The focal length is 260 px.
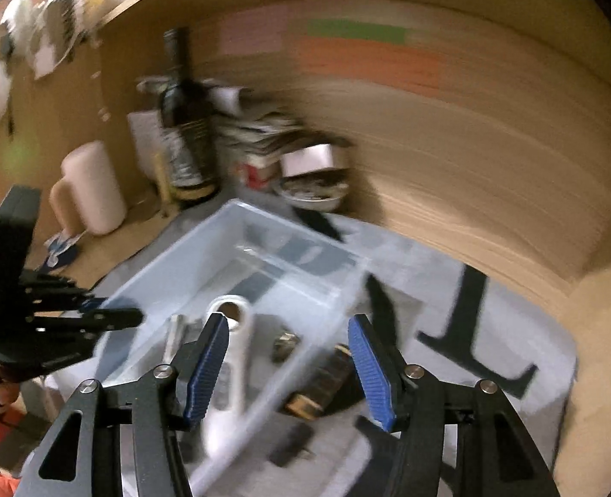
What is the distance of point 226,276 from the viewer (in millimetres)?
301

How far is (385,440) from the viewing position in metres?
0.176

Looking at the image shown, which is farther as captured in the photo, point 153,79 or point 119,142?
point 119,142

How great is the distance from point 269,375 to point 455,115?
37.0 centimetres

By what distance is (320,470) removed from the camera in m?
0.156

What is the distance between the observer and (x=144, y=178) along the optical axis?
0.452 metres

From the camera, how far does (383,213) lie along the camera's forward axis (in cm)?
41.9

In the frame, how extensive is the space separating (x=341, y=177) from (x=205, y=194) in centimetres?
20.1

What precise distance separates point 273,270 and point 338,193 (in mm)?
148

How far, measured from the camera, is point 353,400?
0.673 feet

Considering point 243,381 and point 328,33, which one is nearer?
point 243,381

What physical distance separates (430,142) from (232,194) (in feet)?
0.974

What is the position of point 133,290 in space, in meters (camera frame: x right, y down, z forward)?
(-0.152, 0.037, 0.198)

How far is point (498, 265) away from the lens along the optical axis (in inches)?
13.38

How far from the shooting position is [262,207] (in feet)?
1.216

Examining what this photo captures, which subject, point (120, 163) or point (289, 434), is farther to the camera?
point (120, 163)

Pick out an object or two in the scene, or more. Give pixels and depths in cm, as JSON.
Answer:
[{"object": "bin", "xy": [225, 246], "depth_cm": 30.0}]

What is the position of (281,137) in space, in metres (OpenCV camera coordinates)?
(-0.032, -0.160, 0.358)
